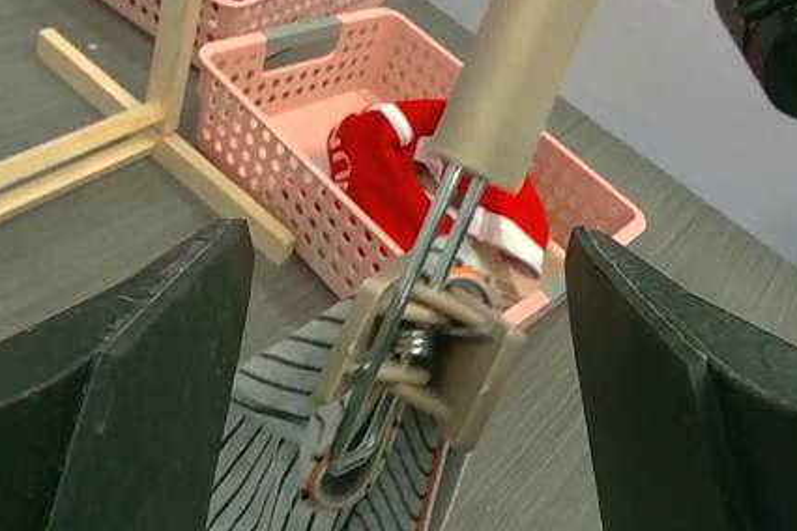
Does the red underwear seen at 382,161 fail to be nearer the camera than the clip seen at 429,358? yes
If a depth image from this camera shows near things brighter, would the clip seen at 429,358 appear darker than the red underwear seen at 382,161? no
